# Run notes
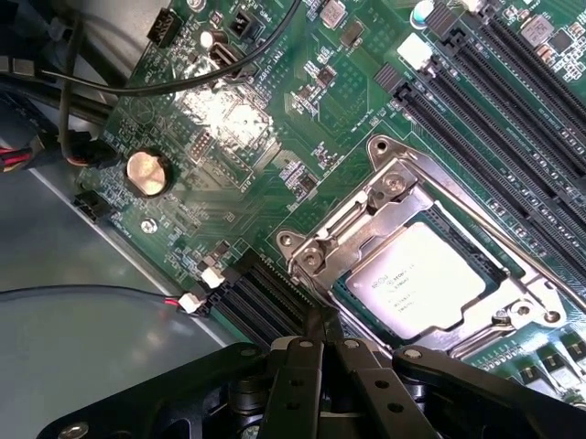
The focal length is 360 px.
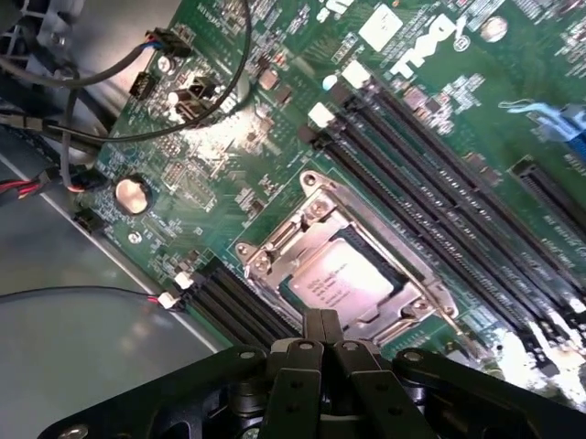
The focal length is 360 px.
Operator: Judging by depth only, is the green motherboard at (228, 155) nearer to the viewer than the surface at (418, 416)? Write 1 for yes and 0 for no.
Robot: 0
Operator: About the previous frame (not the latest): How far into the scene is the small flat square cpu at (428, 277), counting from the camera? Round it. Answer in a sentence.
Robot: In camera coordinates, the small flat square cpu at (428, 277) has a depth of 14 cm.
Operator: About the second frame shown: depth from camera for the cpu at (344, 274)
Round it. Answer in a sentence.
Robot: The camera sees the cpu at (344, 274) at a depth of 18 cm.
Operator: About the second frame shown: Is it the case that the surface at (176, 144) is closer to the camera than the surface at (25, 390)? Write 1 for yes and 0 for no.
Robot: 0
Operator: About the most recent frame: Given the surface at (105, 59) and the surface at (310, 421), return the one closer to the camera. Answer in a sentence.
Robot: For the surface at (105, 59) versus the surface at (310, 421), closer to the camera is the surface at (310, 421).
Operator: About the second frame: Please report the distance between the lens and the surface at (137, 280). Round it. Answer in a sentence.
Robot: The photo places the surface at (137, 280) at a depth of 22 cm.
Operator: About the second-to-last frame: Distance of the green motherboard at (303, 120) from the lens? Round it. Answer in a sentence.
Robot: Measured from the camera, the green motherboard at (303, 120) is 14 cm away.
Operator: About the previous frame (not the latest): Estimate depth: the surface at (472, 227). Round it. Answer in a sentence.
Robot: The surface at (472, 227) lies at roughly 14 cm from the camera.
